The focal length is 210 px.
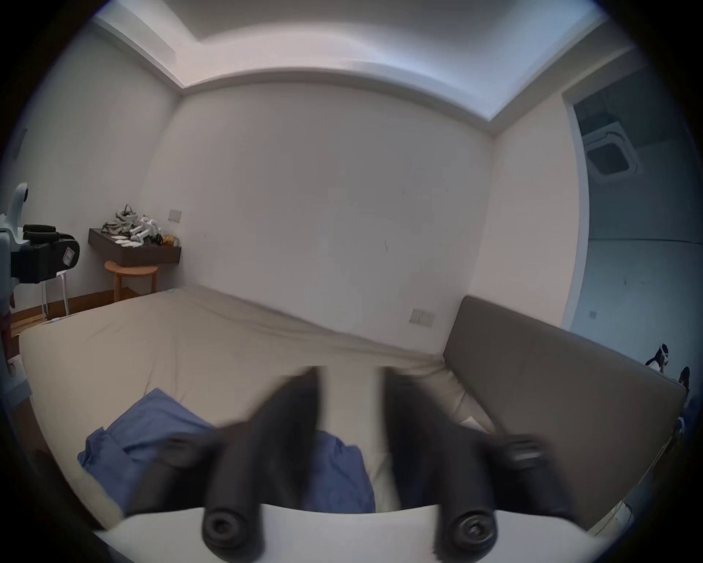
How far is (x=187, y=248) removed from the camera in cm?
137.4

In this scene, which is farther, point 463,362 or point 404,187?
point 404,187

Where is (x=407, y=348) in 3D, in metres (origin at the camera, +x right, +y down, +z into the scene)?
(0.407, 0.487, 1.433)

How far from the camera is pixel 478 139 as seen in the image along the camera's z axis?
1.232 meters

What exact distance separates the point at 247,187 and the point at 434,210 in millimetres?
1363

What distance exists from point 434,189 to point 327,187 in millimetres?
749

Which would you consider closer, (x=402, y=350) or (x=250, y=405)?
(x=250, y=405)

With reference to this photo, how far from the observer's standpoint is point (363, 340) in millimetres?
1381

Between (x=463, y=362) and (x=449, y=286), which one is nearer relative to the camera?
(x=463, y=362)

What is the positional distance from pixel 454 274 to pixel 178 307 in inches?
71.39

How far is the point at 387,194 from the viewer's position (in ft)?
4.315

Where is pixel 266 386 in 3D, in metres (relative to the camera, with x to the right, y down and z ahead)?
(-0.312, 0.386, 0.663)

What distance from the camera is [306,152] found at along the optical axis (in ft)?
4.201

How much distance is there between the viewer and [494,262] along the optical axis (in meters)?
1.143

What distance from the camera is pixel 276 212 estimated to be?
4.390ft

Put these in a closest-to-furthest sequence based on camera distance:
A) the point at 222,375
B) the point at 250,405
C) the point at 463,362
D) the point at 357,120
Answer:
the point at 250,405 < the point at 222,375 < the point at 463,362 < the point at 357,120

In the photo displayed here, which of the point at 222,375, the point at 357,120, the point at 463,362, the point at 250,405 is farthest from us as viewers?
the point at 357,120

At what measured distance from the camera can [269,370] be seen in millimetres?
766

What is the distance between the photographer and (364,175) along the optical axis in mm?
1300

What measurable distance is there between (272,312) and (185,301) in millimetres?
603

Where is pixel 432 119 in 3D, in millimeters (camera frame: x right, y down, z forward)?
(636, -1274, 1224)

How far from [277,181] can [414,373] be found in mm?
1538

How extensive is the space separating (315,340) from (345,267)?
0.515m
